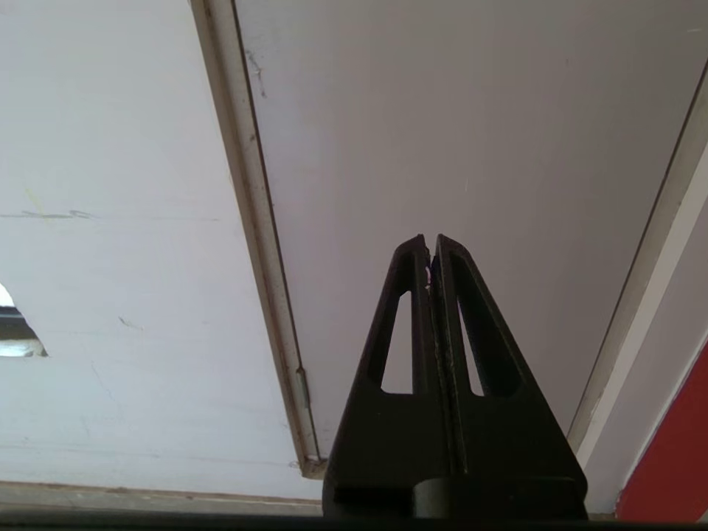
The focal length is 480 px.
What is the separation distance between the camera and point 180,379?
0.91 m

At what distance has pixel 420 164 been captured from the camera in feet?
2.03

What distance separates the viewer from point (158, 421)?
100.3 cm

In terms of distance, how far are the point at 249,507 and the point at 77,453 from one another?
1.337 feet

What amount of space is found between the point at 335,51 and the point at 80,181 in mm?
383

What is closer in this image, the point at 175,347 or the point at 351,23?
the point at 351,23

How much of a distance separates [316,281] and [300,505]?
2.173 feet

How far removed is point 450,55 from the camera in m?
0.53

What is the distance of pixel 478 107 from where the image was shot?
564 mm

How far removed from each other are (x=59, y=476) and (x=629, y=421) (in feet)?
4.21

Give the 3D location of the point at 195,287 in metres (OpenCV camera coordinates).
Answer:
(-0.242, 0.034, 0.760)

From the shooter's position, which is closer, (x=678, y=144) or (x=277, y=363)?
(x=678, y=144)

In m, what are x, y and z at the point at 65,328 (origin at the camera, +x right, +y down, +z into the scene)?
(-0.493, 0.109, 0.860)

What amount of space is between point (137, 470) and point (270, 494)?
0.31 m

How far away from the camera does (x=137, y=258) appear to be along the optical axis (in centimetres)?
73.9

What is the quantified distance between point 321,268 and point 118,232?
0.29 metres

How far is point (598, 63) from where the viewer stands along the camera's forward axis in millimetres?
517

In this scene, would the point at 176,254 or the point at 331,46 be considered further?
the point at 176,254

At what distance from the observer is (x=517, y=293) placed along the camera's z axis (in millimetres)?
724

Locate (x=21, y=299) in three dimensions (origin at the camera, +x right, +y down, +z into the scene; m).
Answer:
(-0.544, 0.056, 0.830)

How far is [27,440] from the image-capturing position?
1.12m
